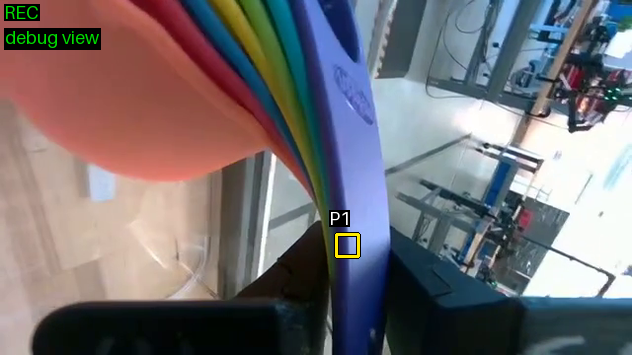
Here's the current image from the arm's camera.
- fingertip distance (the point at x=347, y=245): 4.2 cm
